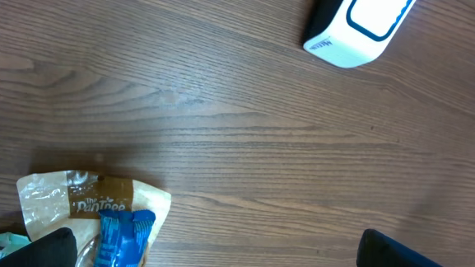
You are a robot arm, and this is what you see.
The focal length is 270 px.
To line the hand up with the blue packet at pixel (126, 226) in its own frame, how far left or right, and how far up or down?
Left by 0.087m, down by 0.117m.

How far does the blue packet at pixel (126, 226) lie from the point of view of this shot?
0.270m.

